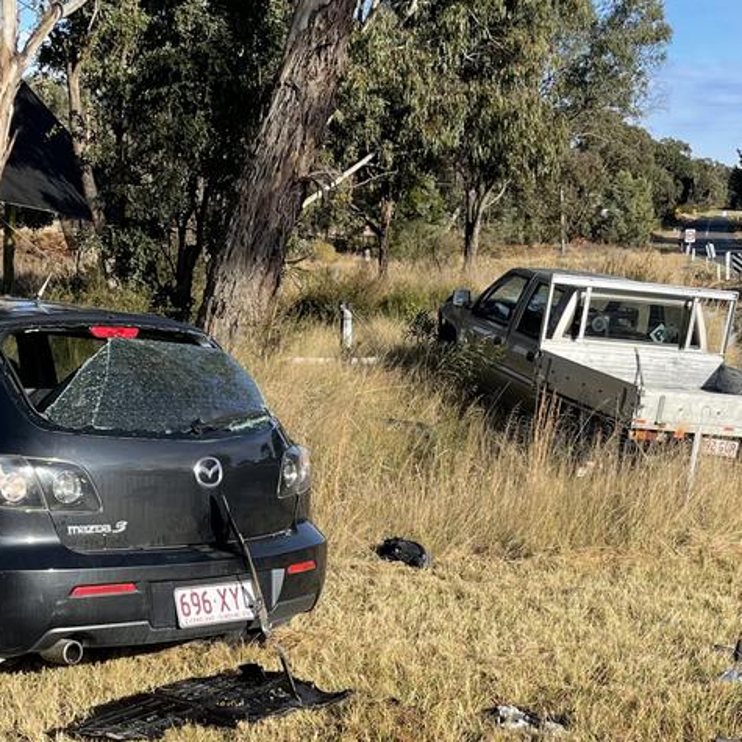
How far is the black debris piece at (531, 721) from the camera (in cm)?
487.9
